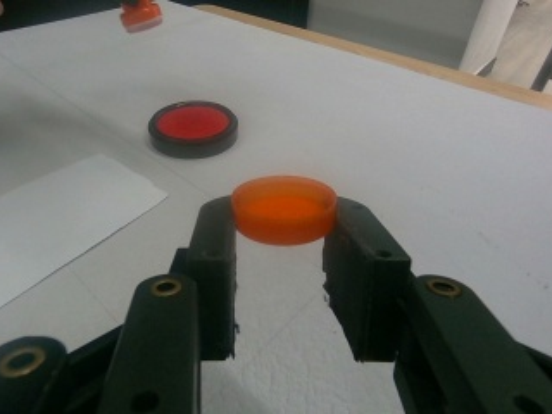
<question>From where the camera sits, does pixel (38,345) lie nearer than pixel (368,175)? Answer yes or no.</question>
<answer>yes</answer>
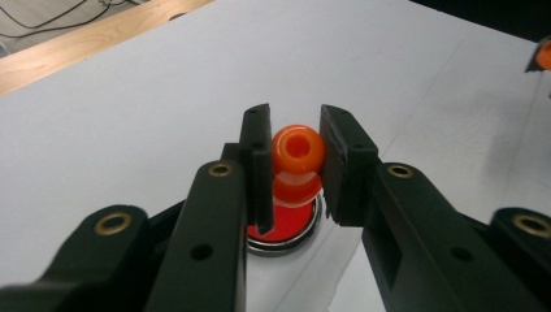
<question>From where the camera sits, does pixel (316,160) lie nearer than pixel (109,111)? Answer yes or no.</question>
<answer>yes</answer>
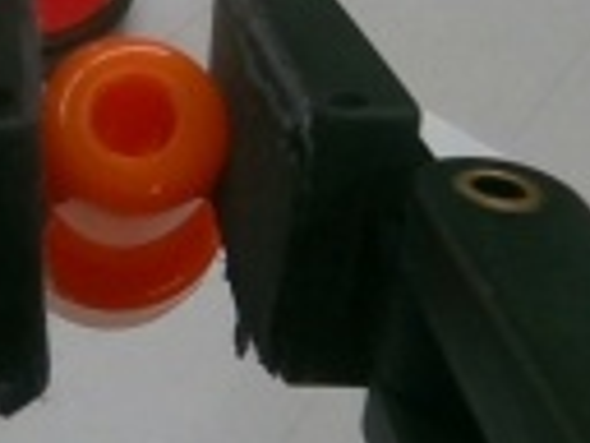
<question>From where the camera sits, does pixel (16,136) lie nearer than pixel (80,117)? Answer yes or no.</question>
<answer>yes</answer>
